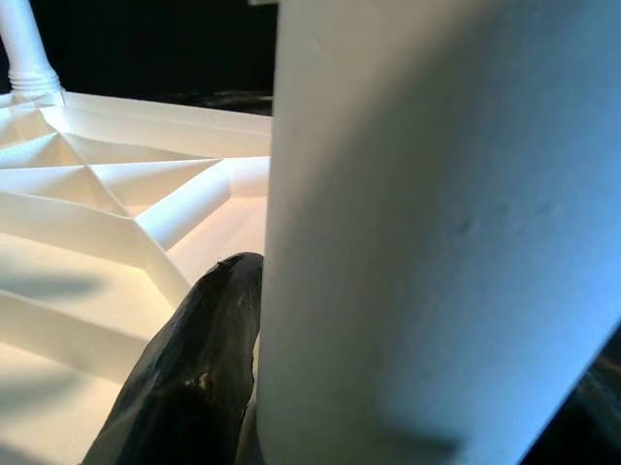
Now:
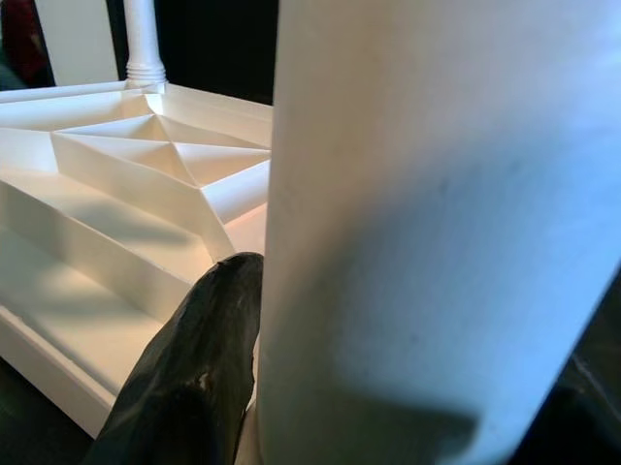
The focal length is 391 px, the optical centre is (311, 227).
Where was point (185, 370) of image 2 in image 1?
on the gripper
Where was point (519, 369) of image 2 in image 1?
out of view
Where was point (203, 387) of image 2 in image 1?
on the gripper
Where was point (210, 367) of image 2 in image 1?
on the gripper
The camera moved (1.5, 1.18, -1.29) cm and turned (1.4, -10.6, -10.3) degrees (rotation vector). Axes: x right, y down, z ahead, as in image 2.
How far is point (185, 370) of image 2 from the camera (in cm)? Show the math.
Match in image 1: it moves with the camera, so can't triangulate
Depth ≈ 6.0 cm
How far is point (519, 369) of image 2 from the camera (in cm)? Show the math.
Match in image 1: out of view, so can't triangulate
Depth ≈ 5.2 cm
